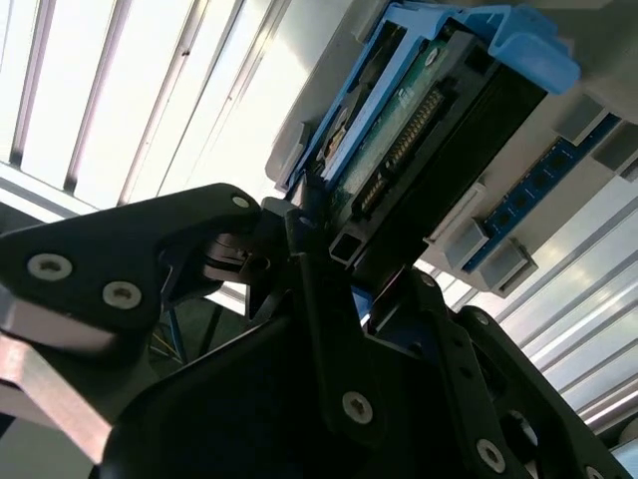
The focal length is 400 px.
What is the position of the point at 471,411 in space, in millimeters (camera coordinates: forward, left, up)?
(79, -31, -35)

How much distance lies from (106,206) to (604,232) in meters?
0.383

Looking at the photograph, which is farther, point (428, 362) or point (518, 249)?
point (518, 249)

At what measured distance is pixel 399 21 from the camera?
159mm

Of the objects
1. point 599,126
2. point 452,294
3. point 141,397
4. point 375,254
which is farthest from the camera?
point 452,294

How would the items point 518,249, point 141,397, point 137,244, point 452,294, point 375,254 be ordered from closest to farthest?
point 141,397
point 137,244
point 375,254
point 518,249
point 452,294

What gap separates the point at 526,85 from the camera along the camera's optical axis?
9.3 centimetres

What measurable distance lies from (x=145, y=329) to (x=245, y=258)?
0.159 feet

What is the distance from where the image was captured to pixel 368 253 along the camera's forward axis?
0.389 ft

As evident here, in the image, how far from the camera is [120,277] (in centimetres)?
7.3

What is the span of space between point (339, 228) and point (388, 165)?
0.078 feet

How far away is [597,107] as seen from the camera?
0.754 feet

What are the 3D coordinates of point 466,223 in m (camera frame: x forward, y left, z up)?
(0.286, -0.108, 0.010)

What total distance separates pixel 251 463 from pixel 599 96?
0.430ft

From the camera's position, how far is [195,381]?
0.215 feet

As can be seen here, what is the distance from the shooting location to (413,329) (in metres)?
0.110

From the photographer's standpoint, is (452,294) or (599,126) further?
(452,294)

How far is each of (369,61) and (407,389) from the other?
0.161 meters

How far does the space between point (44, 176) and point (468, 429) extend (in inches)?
13.08

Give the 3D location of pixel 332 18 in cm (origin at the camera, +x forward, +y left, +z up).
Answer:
(23.0, -0.9, 12.8)

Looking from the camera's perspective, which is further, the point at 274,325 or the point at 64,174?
the point at 64,174

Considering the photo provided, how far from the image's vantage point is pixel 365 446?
6.1 cm

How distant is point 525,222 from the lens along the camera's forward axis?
28.6 cm
